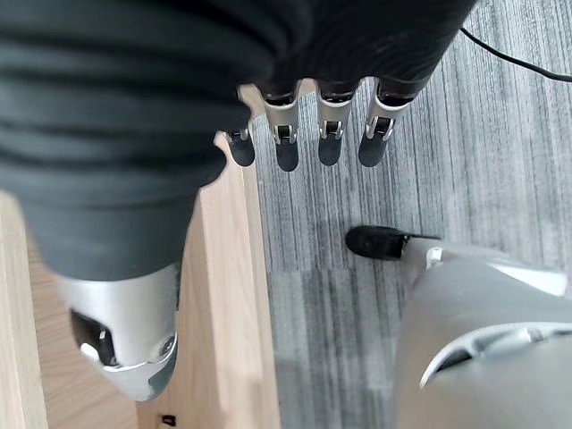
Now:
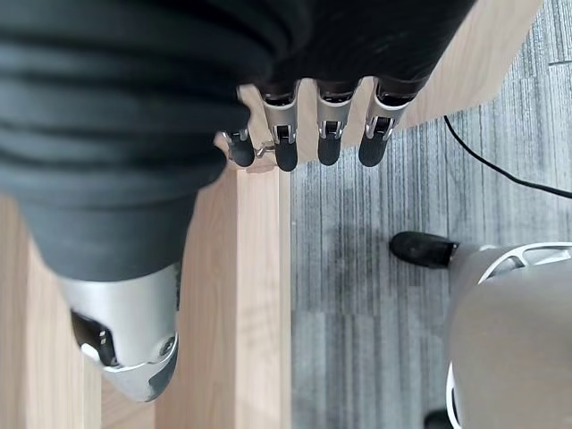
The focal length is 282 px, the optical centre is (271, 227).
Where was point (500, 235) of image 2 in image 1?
[467, 171]
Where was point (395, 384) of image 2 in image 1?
[375, 332]
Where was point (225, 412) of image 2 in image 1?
[207, 383]
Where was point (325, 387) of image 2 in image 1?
[307, 344]
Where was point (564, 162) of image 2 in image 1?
[526, 90]
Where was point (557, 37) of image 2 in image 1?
out of view
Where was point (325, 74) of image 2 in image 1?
on the gripper
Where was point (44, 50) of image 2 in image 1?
on the gripper
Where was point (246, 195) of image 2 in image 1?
hidden
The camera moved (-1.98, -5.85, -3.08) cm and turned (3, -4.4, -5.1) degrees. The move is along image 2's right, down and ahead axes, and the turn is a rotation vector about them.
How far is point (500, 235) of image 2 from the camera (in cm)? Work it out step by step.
Match in image 1: (467, 171)
Lens distortion: small
Without the rotation = (467, 171) rotated by (-3, 4.4, 5.1) degrees = (503, 203)
Disparity in y = 203 - 235 = -32 px
Pixels from centre = 203 - 227 = -24 px
Depth = (focal length × move down - pixels from centre × move ahead) / disparity = (282 × (-5.85) - (-24) × (-3.08)) / (-32) = (-1649.7 - 73.92) / (-32) = -1723.62 / (-32) = 53.9 cm
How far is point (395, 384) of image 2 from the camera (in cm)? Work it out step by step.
Match in image 1: (375, 332)
Lens distortion: small
Without the rotation = (375, 332) rotated by (-3, 4.4, 5.1) degrees = (392, 363)
Disparity in y = 363 - 384 = -21 px
Pixels from centre = 363 - 227 = 136 px
Depth = (focal length × move down - pixels from centre × move ahead) / disparity = (282 × (-5.85) - 136 × (-3.08)) / (-21) = (-1649.7 - (-418.88)) / (-21) = -1230.82 / (-21) = 58.6 cm
